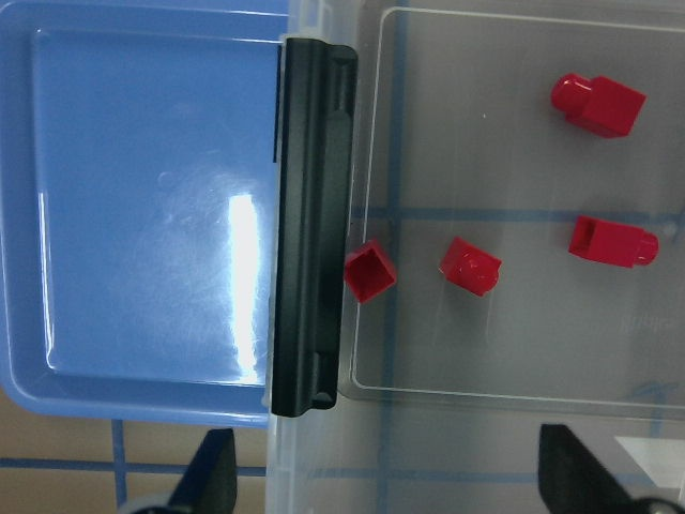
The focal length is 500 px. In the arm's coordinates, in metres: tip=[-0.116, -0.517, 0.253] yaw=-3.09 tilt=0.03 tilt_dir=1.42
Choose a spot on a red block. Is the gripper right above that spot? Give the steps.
Red block: at (600, 104)
Where the gripper would land: (366, 300)
Error right in the image ≈ 0.169 m
Error up in the image ≈ 0.134 m
Image right, in the arm's axes = (cos(yaw), sin(yaw)) = (cos(-3.09), sin(-3.09)) = (-0.999, -0.052)
Image up, in the arm's axes = (-sin(yaw), cos(yaw)) = (0.052, -0.999)
Move = error right × image right + error up × image up = 0.169 × (-0.999, -0.052) + 0.134 × (0.052, -0.999) = (-0.162, -0.143) m
Goal = tip + move = (-0.116, -0.517) + (-0.162, -0.143) = (-0.278, -0.660) m
Length of the move = √((-0.162)² + (-0.143)²) = 0.216 m
Lined up (within 0.02 m)? 0.216 ≥ 0.02, so no
